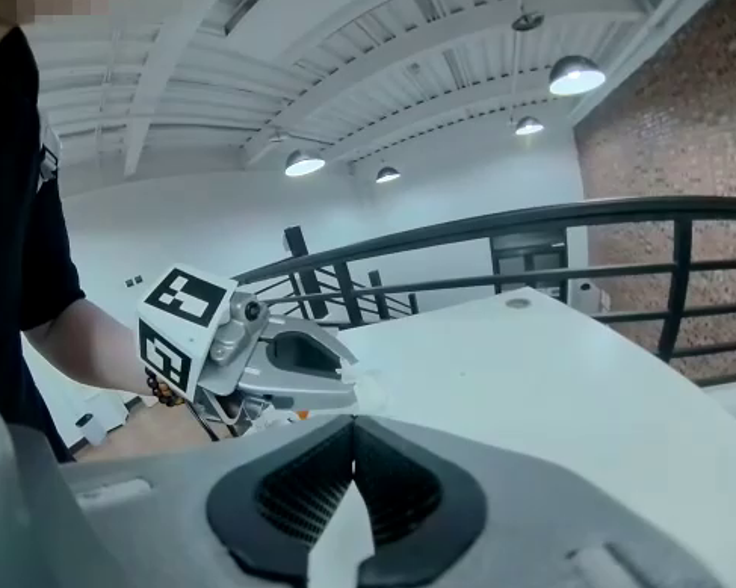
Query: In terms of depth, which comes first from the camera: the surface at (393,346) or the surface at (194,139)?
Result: The surface at (393,346).
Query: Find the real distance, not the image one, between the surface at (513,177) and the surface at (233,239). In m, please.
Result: 5.61m.
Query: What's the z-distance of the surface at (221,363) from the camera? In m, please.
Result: 0.15m.
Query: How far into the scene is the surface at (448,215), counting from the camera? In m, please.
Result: 5.24m.
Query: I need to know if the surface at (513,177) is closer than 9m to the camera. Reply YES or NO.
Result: YES.
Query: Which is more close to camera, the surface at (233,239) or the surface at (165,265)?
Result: The surface at (165,265).
